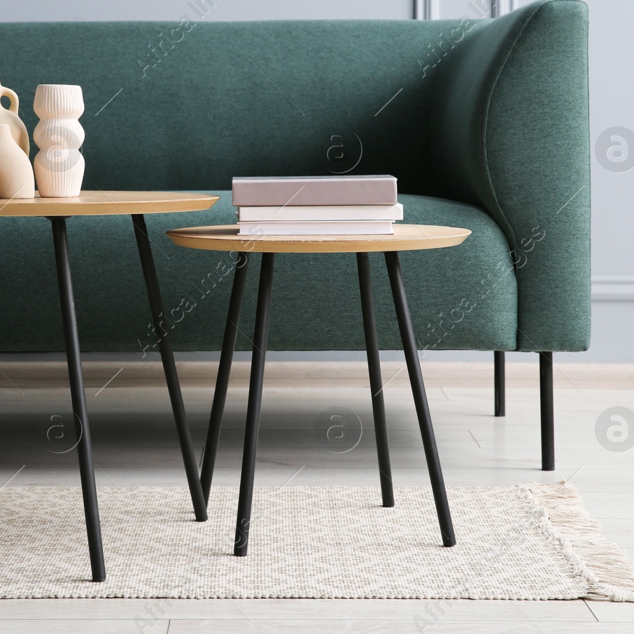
**Looking at this photo, what's the depth of the hardcover book at (314, 190), in centimeters? Roughly is fine.**
226 cm

**Looking at this photo, what's the depth of the surface at (99, 273), in centimeters? Roughly is fine.**
273 cm

**Looking at this photo, what's the depth of the ribbed white vase at (59, 141), in centimeters? Roughly is fine.**
230 cm

**Looking at this photo, what's the depth of the round wooden nesting table at (66, 297), in centimeters? Roughly is fine.**
218 cm

**Looking at this photo, what's the depth of the surface at (199, 56), in centimeters? Roughly is fine.**
336 cm

